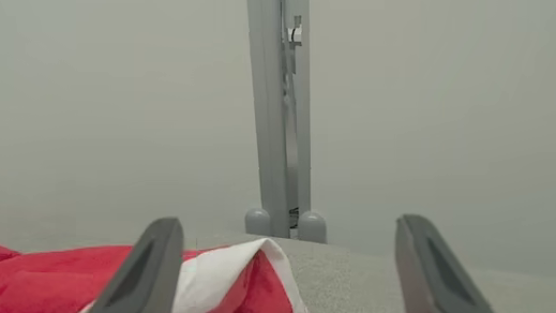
Give me the depth of pixel x=313, y=121. Report lengths in centimeters. Round it. Leave out the unit. 65
Could you estimate how far pixel x=424, y=26 is from the camera, in centimeters? Round it. Leave out the unit. 56
What is the distance between pixel x=544, y=35 and pixel x=313, y=121, measured point to point, in centimeters? Round it. Leave out the unit. 27
Kindly provide the distance between pixel x=25, y=277 and pixel x=357, y=9. Report lengths in centimeters. Round it. Leave out the unit. 46
please estimate depth for pixel x=357, y=9
Report lengths in centimeters. Round it. Leave out the unit. 58
how far pixel x=424, y=26 from pixel x=343, y=112
Report lengths in centimeters. Round it. Leave out the unit. 13
How far back from the lens is pixel x=25, y=277, in centimeters? Round it. Leave out the unit. 23
